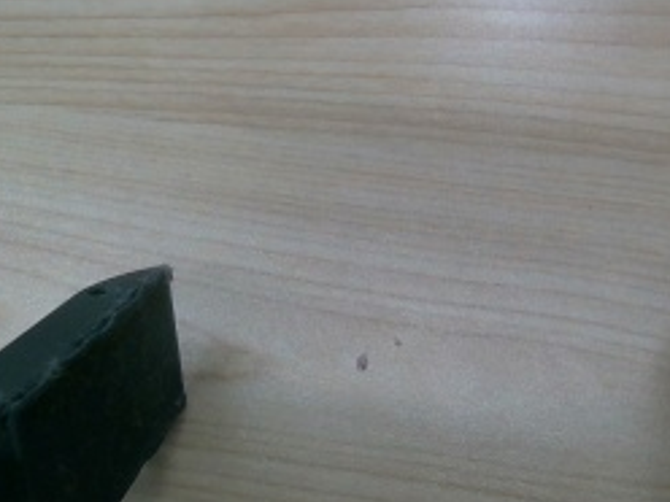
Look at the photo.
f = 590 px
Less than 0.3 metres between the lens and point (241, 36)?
yep
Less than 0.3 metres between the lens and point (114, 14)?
yep
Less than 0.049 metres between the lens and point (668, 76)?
nope
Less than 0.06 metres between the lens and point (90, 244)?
nope
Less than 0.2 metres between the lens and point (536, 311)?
yep
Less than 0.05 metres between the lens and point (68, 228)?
nope
